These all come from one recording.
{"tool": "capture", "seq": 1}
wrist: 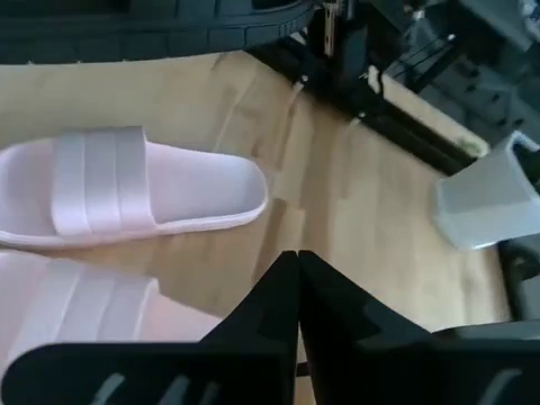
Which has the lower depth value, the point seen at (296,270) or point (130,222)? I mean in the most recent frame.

the point seen at (296,270)

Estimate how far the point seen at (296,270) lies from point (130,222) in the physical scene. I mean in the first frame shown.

23.0 centimeters

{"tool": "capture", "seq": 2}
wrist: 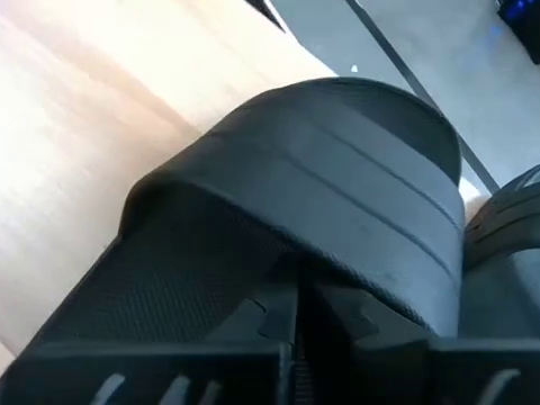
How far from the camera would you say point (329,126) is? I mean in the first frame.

55.0 centimeters

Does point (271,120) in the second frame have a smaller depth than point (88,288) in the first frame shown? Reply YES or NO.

YES

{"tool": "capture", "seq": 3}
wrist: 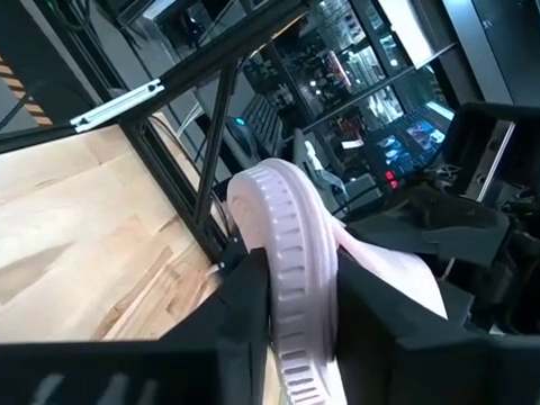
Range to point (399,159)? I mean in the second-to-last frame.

12.5 centimeters

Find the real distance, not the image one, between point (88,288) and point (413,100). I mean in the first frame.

67.1 centimeters

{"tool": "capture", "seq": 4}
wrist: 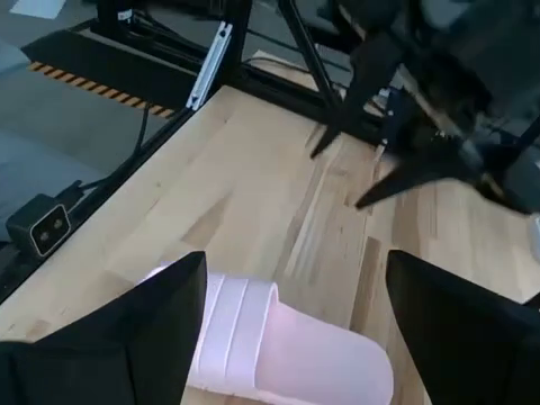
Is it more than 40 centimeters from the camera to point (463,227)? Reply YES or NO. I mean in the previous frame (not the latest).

NO

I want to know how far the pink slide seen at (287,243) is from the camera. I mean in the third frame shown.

9.2 centimeters

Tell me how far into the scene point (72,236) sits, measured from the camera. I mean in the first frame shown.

27.9 centimeters

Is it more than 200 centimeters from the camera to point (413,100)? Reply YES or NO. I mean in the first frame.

NO

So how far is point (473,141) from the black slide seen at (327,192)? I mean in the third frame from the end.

193.9 centimeters

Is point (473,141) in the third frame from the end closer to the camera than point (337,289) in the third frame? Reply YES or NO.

NO

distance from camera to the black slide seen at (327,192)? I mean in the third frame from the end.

10.7 centimeters

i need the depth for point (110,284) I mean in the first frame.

24.3 centimeters

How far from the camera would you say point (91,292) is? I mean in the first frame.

23.7 centimeters

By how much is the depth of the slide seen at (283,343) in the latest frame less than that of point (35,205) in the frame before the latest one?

6.7 centimeters

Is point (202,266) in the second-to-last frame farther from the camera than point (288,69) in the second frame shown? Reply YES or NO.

YES

